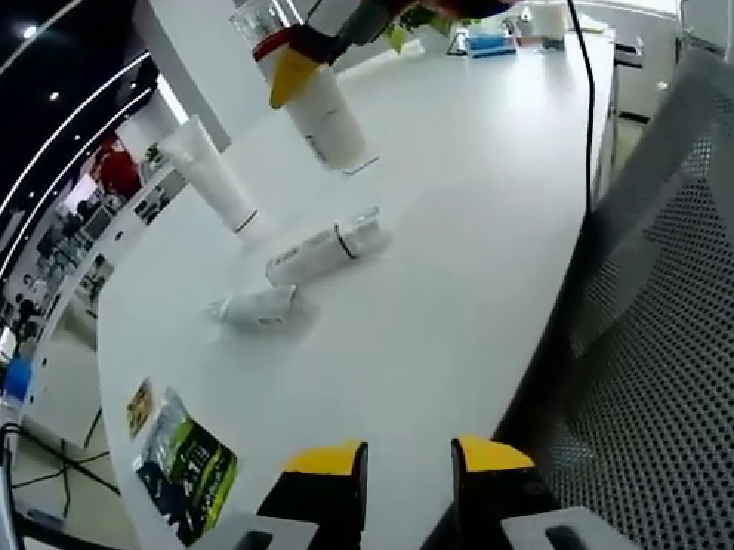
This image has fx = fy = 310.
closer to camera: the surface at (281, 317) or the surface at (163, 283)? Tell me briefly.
That's the surface at (281, 317).

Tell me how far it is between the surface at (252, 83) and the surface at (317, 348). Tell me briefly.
115.6 in or so.

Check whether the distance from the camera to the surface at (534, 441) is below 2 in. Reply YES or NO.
NO

